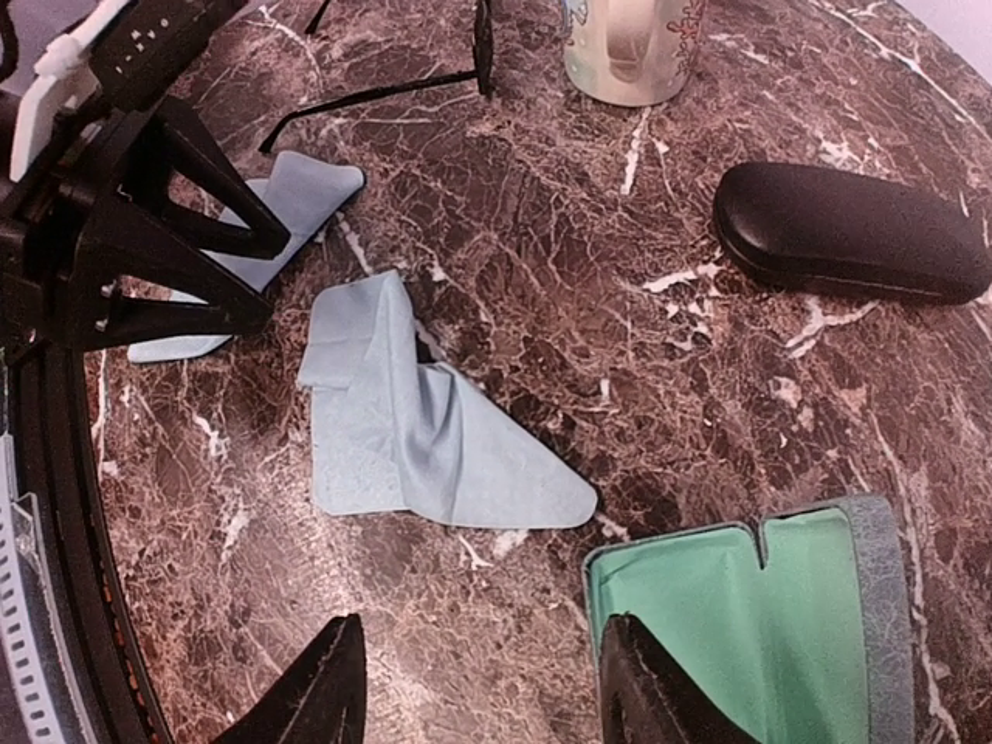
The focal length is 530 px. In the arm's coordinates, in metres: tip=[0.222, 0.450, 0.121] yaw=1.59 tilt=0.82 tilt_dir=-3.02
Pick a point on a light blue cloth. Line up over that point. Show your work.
Light blue cloth: pixel (411, 437)
Spot straight below the gripper: (516, 606)
Offset right in the image ≈ -0.038 m
Offset up in the image ≈ 0.065 m
Image right, in the arm's axes = (cos(yaw), sin(yaw)) = (cos(1.59), sin(1.59)) = (-0.019, 1.000)
Image up, in the arm's axes = (-sin(yaw), cos(yaw)) = (-1.000, -0.019)
Move = offset right × image right + offset up × image up = -0.038 × (-0.019, 1.000) + 0.065 × (-1.000, -0.019) = (-0.064, -0.039) m
Goal = tip + move = (0.222, 0.450) + (-0.064, -0.039) = (0.158, 0.411) m
Distance to move = √((-0.064)² + (-0.039)²) = 0.075 m
Lined up to begin with (within 0.02 m)? 0.075 ≥ 0.02, so no
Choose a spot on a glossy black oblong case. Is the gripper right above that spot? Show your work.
Glossy black oblong case: pixel (808, 228)
Spot straight below the gripper: (516, 606)
Offset right in the image ≈ 0.134 m
Offset up in the image ≈ 0.142 m
Image right, in the arm's axes = (cos(yaw), sin(yaw)) = (cos(1.59), sin(1.59)) = (-0.019, 1.000)
Image up, in the arm's axes = (-sin(yaw), cos(yaw)) = (-1.000, -0.019)
Move = offset right × image right + offset up × image up = 0.134 × (-0.019, 1.000) + 0.142 × (-1.000, -0.019) = (-0.145, 0.131) m
Goal = tip + move = (0.222, 0.450) + (-0.145, 0.131) = (0.077, 0.581) m
Distance to move = √((-0.145)² + 0.131²) = 0.195 m
Lined up (within 0.02 m)? 0.195 ≥ 0.02, so no
